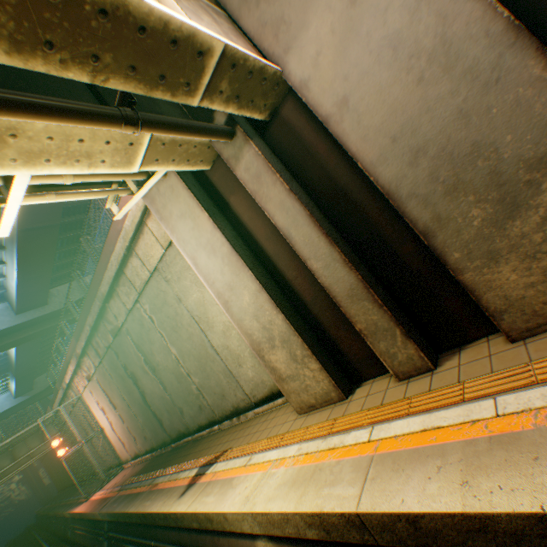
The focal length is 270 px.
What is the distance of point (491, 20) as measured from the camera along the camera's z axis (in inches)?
92.7

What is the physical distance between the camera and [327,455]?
3.48 meters

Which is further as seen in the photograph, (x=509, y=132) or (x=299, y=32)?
(x=299, y=32)

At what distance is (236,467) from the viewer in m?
5.06

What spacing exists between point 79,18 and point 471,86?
126 inches

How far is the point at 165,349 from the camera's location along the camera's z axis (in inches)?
354

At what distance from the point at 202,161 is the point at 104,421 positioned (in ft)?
56.2

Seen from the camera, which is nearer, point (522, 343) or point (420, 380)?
point (522, 343)

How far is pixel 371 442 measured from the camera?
3.13 metres

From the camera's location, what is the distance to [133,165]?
375 centimetres

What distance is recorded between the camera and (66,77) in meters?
2.00

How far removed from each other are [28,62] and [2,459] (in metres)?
30.1

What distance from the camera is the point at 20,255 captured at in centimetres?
1675

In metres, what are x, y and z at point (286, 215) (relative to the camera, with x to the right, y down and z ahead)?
(0.19, -0.85, 4.02)

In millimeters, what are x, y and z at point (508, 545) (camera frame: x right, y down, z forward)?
(1514, 1756, 1765)

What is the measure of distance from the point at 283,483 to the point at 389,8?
18.1ft

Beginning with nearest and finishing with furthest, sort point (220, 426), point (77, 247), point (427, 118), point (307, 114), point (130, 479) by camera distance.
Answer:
1. point (427, 118)
2. point (307, 114)
3. point (220, 426)
4. point (130, 479)
5. point (77, 247)

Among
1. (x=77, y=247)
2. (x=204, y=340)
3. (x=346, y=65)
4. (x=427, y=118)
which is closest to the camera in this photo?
(x=427, y=118)

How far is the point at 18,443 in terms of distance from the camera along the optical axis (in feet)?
68.7

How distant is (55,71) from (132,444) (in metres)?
16.8

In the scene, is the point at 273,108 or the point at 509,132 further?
the point at 273,108

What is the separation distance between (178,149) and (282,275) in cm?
258

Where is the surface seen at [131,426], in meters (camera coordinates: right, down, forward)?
(-6.89, 7.42, 13.23)
